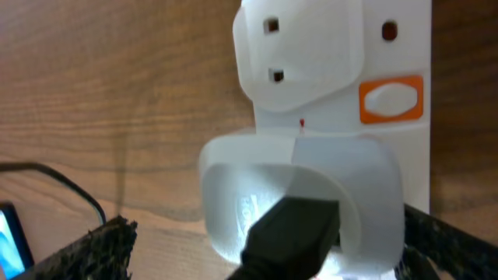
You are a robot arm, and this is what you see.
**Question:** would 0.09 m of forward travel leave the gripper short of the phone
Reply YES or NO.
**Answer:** YES

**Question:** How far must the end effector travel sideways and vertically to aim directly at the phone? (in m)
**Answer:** left: 0.277 m and down: 0.184 m

